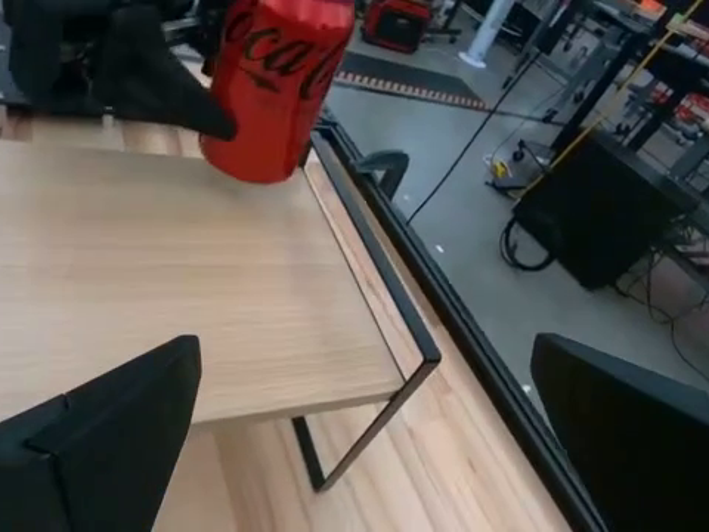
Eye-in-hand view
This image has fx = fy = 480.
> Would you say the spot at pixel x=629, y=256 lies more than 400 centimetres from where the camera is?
No
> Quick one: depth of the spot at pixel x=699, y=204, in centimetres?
About 216 centimetres from the camera.
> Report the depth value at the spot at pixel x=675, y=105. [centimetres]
I'd estimate 248 centimetres.
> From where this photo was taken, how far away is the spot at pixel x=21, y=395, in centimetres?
Around 18 centimetres.
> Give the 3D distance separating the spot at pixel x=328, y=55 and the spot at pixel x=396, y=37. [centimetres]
383 centimetres
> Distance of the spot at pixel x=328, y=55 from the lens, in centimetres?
25 centimetres or so.
